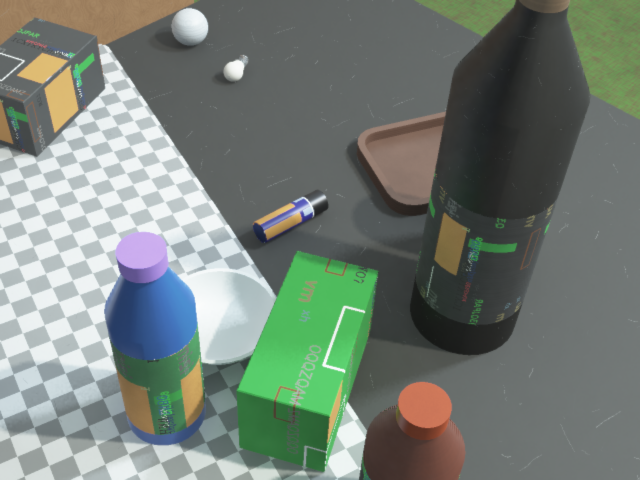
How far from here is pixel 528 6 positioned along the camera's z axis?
50.4 cm

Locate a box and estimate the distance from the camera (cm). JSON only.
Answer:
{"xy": [306, 361], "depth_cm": 59.2}

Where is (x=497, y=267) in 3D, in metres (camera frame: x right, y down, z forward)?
(0.126, 0.020, 0.620)

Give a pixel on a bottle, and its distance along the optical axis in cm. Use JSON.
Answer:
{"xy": [155, 343], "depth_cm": 53.9}

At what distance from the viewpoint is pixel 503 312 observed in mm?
664

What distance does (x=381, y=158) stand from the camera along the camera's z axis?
851mm

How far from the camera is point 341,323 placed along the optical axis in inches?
24.22

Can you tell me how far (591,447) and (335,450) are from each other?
190 millimetres

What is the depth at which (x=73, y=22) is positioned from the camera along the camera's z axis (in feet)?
4.157

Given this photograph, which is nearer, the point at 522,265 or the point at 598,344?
the point at 522,265

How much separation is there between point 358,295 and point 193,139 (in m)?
0.310

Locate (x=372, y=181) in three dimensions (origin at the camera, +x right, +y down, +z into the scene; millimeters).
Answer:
(50, -56, 831)

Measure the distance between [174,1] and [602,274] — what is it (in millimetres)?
890

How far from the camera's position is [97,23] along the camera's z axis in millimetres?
1301

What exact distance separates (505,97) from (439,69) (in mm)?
448

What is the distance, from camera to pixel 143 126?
34.22 inches

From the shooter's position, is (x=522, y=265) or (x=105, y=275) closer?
(x=522, y=265)

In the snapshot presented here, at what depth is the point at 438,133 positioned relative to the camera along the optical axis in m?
0.881
